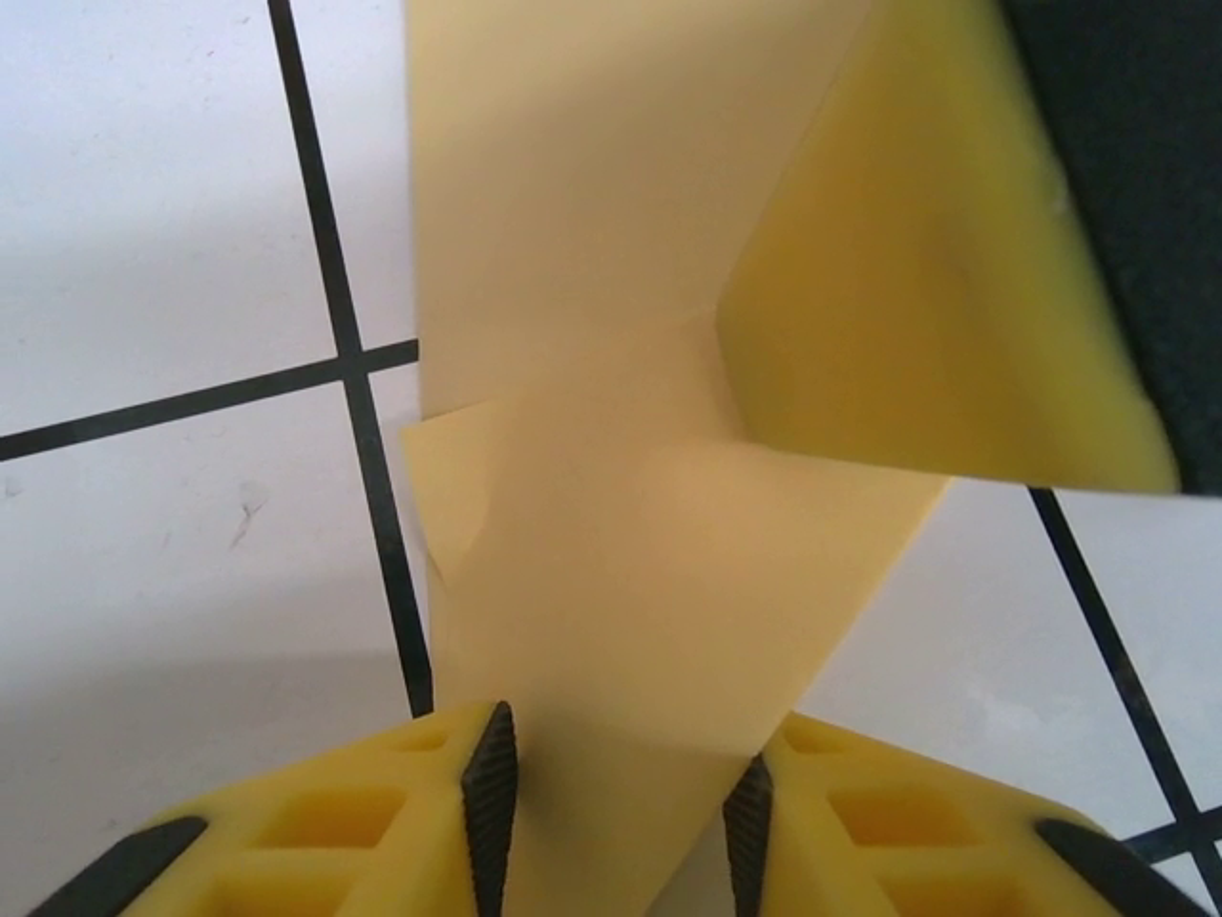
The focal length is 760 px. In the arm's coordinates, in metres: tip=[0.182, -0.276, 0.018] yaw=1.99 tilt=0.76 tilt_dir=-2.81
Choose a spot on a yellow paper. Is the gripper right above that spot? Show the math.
Yellow paper: pixel (655, 574)
Going straight down, the gripper lands at: (618, 738)
Offset right in the picture ≈ 0.004 m
Offset up in the picture ≈ 0.020 m
Picture right, in the arm's axes = (cos(yaw), sin(yaw)) = (cos(1.99), sin(1.99)) = (-0.407, 0.913)
Picture up, in the arm's axes = (-sin(yaw), cos(yaw)) = (-0.913, -0.407)
Move = offset right × picture right + offset up × picture up = 0.004 × (-0.407, 0.913) + 0.020 × (-0.913, -0.407) = (-0.020, -0.004) m
Target = tip + move = (0.182, -0.276) + (-0.020, -0.004) = (0.162, -0.280) m
Length of the move = √((-0.020)² + (-0.004)²) = 0.02040 m
Lined up (within 0.02 m)? 0.02040 ≥ 0.02, so no
